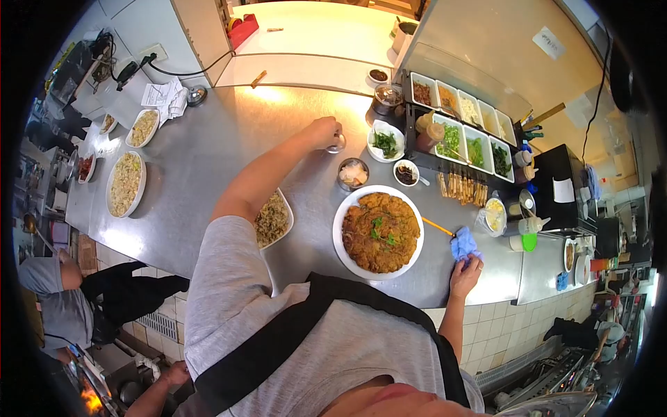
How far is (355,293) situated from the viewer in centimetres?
27.1

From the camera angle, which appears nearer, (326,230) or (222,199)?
(222,199)

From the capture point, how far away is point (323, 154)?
0.55m

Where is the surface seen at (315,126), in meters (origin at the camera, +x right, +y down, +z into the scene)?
(-0.055, -0.204, 0.432)

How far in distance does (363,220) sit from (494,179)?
1.710ft

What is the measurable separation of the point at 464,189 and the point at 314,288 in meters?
0.54

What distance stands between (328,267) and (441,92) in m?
0.64

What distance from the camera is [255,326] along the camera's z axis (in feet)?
0.53

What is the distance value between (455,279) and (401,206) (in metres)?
0.26

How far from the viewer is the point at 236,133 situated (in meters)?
0.52

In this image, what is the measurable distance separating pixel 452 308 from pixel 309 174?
52.2cm

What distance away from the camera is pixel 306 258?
1.725ft

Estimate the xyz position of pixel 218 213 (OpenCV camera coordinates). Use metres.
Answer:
(-0.188, -0.010, 0.291)

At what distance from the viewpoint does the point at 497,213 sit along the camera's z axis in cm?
55.3

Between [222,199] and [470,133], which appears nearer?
[222,199]

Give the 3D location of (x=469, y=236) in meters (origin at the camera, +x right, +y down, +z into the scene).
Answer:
(0.368, 0.047, 0.528)

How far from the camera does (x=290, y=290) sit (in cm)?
24.6

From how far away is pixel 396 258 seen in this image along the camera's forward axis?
0.49m

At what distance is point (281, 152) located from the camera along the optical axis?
1.231ft

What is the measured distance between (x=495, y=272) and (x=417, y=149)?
486mm

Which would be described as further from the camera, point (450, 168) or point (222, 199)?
point (450, 168)
